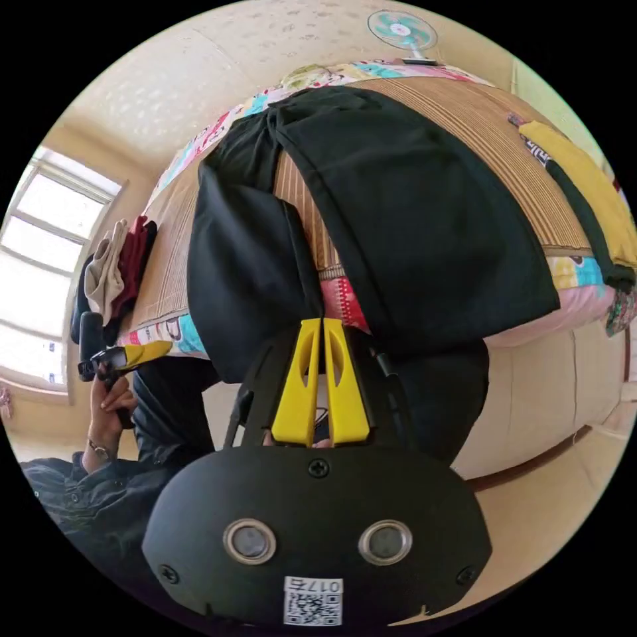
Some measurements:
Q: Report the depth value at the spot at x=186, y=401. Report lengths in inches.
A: 19.3 inches
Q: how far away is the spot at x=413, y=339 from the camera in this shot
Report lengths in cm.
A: 20.5 centimetres
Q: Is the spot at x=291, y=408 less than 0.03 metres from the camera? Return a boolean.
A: false
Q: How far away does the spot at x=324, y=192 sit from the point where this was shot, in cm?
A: 23.1 centimetres
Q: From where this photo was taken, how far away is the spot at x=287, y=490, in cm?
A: 3.9 centimetres
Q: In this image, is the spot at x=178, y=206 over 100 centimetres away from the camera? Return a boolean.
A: false
